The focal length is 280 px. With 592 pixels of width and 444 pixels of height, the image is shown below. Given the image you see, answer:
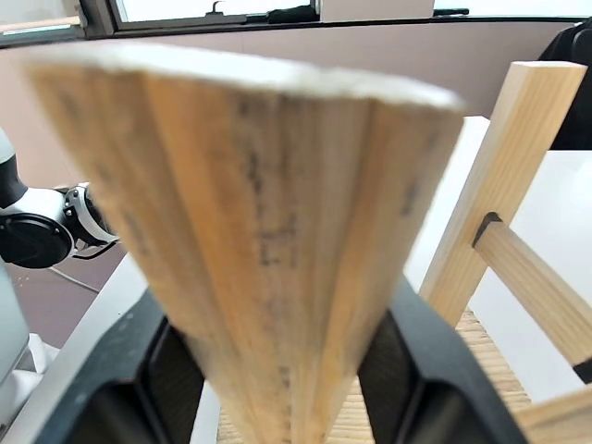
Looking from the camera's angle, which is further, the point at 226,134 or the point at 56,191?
the point at 56,191

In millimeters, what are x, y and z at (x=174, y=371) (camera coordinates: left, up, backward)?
(26, -31, -64)

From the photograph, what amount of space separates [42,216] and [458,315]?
15.54 inches

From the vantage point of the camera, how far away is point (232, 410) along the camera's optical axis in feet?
0.28

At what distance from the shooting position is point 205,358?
0.07 m

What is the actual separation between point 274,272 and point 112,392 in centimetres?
3.7

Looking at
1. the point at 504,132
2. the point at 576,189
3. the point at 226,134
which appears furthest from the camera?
the point at 576,189

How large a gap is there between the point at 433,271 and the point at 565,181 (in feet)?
1.56

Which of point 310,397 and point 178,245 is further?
point 310,397

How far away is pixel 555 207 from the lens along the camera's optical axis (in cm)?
43.9

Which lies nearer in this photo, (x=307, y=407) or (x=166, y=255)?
(x=166, y=255)

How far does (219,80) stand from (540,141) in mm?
220

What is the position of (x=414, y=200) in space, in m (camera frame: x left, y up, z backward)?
(-0.023, 0.007, -0.051)

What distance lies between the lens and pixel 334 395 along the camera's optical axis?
0.08 m

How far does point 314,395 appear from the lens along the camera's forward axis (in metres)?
0.07

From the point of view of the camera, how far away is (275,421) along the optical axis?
80 millimetres

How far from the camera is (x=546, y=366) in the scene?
0.825 ft

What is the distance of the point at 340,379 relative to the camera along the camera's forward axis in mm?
75

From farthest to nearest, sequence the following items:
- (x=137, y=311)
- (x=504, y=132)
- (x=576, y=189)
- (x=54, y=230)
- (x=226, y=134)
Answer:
(x=576, y=189)
(x=54, y=230)
(x=504, y=132)
(x=137, y=311)
(x=226, y=134)

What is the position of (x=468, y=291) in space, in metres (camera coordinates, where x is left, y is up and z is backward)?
(-0.147, -0.044, -0.229)

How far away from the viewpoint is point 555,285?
0.15 m

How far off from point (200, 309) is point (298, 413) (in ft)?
0.14
